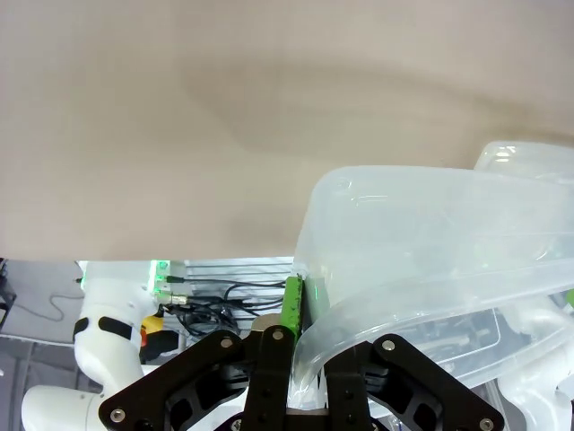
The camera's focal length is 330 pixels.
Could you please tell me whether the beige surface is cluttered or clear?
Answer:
The beige surface is mostly clear, with only faint shadows on its open area.
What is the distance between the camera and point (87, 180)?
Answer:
Judging by eye, point (87, 180) is 296 mm from the camera.
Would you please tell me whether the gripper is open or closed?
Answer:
The gripper's black jaws look mostly closed, with the rim of the clear plastic between them.
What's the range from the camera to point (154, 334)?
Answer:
The range from the camera to point (154, 334) is 774 mm.
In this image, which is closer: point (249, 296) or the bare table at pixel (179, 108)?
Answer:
In this photo, of point (249, 296) and the bare table at pixel (179, 108), the one closer to the camera is the bare table at pixel (179, 108).
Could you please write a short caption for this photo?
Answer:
A wrist camera's view of a black gripper at a clear plastic container beside a bare beige surface, with a white robot arm and cables nearby.
